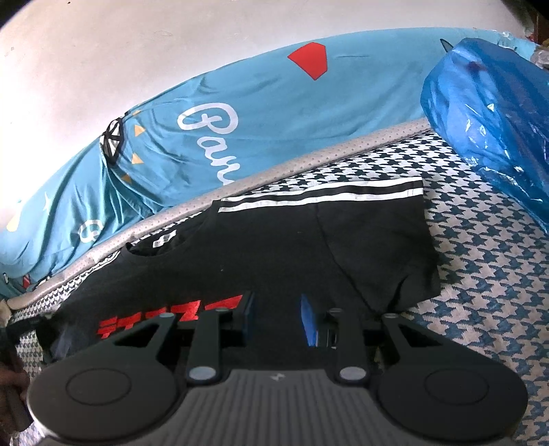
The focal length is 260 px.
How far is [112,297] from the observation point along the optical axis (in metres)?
0.290

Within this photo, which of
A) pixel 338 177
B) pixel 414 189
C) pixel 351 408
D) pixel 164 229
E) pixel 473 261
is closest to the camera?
pixel 351 408

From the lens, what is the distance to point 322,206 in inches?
11.14

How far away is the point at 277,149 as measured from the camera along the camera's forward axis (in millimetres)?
356

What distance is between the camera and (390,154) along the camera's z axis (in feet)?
1.051

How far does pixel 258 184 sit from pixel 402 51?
332 millimetres

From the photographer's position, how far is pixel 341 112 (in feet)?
1.121

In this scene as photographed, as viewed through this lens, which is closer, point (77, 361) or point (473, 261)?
point (77, 361)

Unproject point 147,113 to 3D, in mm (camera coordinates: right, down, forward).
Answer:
(-197, -189, 320)

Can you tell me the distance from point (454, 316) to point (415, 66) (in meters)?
0.389

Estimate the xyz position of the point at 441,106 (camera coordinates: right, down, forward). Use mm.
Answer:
(220, -177, 257)

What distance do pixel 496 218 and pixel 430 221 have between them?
8.4cm

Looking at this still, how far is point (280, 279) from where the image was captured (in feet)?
0.773

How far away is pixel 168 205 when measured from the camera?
376 millimetres

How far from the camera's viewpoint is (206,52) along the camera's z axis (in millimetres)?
337

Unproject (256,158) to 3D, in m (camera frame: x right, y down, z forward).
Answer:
(-0.030, -0.116, 0.362)

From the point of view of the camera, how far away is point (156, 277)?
29.0cm

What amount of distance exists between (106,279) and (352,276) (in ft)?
1.096

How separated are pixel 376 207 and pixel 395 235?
0.041m

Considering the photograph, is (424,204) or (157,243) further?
(157,243)

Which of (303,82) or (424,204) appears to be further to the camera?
(303,82)

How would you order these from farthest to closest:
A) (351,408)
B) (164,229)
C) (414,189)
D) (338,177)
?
(164,229) → (338,177) → (414,189) → (351,408)

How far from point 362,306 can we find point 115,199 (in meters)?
0.393
